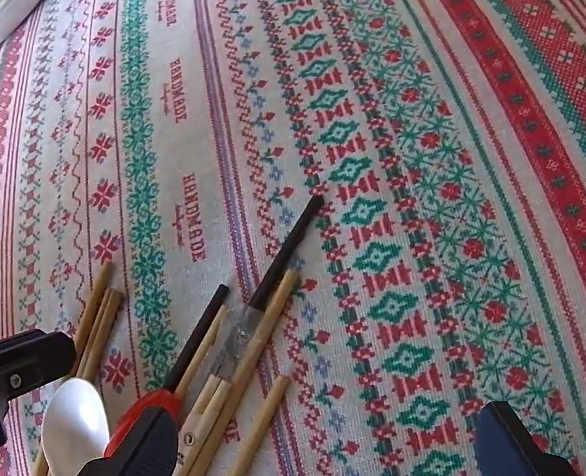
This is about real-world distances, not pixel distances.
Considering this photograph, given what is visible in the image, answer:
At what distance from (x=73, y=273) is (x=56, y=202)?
4.7 centimetres

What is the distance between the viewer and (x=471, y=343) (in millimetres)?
140

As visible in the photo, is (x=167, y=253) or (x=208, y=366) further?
(x=167, y=253)

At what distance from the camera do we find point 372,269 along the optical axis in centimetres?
16.1

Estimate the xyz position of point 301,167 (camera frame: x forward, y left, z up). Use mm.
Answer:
(185, -3, 28)

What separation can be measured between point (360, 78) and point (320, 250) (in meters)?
0.075

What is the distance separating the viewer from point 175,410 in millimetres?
165

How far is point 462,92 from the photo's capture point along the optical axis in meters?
0.169

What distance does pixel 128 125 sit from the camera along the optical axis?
23.0 cm

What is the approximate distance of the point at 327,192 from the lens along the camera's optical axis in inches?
6.99

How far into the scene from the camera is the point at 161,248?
197 millimetres

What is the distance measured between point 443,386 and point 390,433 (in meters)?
0.023

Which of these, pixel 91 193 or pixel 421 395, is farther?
pixel 91 193

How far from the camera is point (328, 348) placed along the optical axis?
15.8 cm

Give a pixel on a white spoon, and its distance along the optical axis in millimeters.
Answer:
(73,426), 173 millimeters

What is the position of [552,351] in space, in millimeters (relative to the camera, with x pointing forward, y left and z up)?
(129, -80, -34)

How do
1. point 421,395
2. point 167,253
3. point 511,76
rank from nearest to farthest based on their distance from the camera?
1. point 421,395
2. point 511,76
3. point 167,253

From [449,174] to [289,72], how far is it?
87 mm
